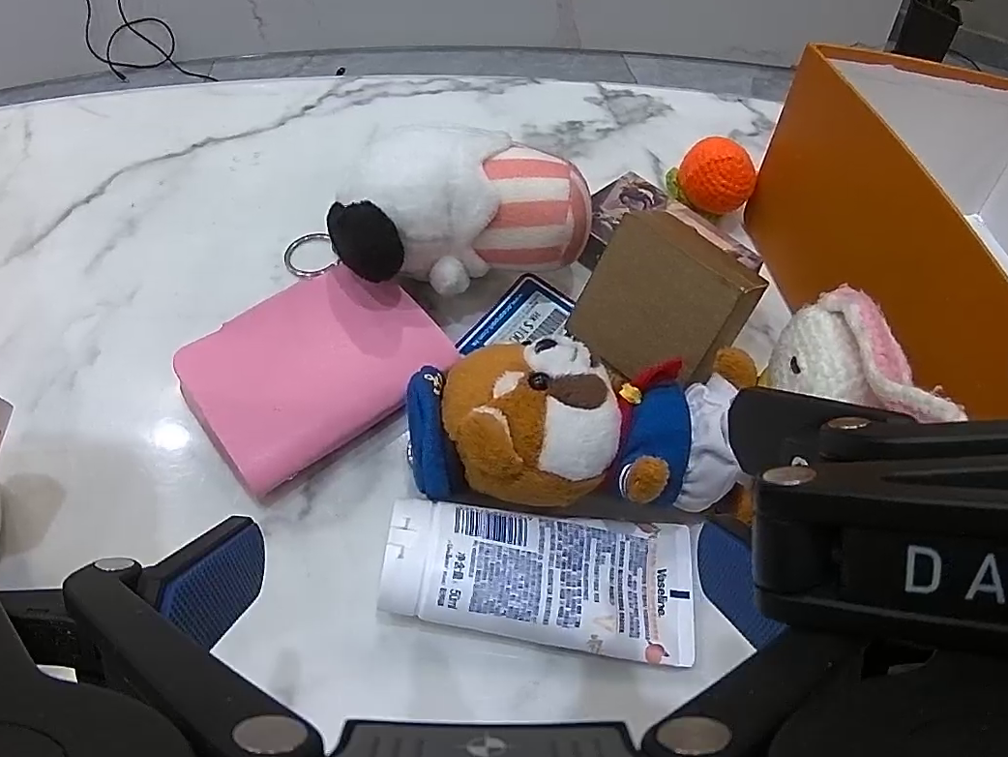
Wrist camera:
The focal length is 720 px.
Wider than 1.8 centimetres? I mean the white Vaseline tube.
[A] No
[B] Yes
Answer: B
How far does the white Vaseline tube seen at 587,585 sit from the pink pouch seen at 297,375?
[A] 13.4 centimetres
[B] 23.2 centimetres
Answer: A
